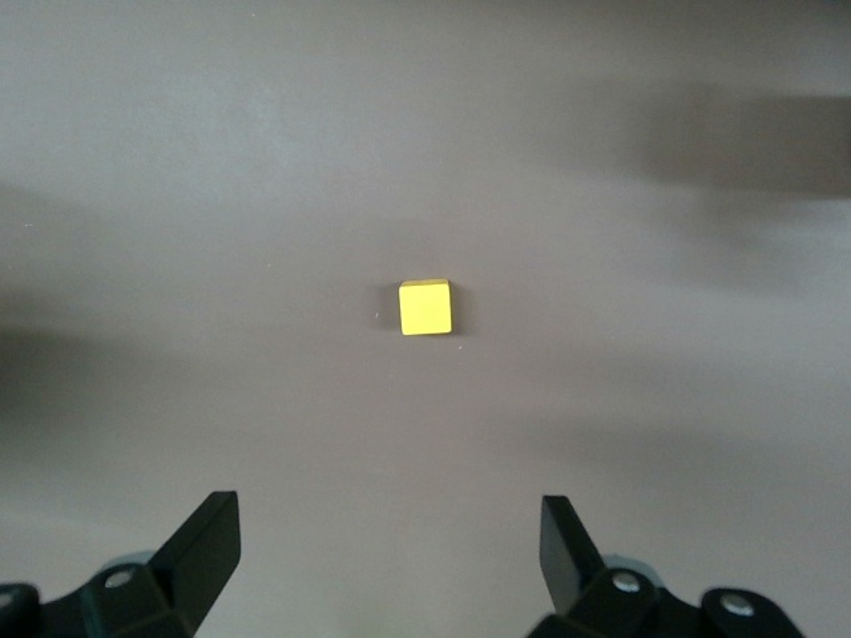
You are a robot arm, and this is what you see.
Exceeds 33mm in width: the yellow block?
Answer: Yes.
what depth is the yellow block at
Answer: 507mm.
